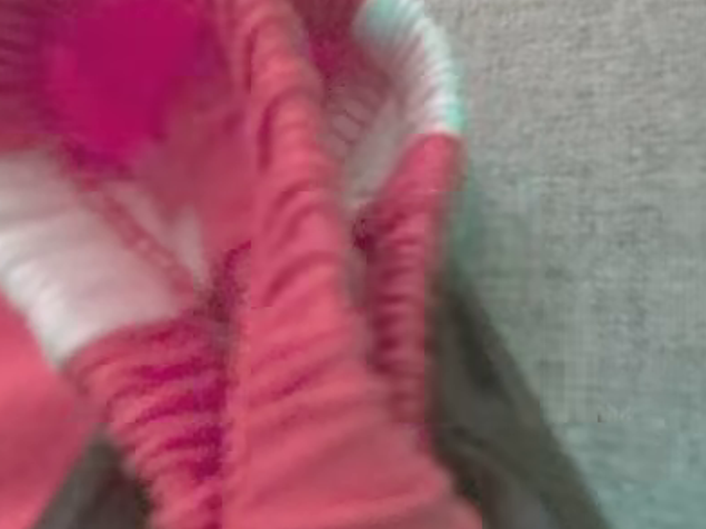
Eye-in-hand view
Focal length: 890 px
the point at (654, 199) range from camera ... 104mm
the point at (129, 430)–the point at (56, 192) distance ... 25mm
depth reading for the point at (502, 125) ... 117mm
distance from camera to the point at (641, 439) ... 90mm
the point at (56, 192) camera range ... 87mm
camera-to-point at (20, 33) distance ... 86mm
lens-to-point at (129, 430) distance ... 80mm
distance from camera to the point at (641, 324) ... 96mm
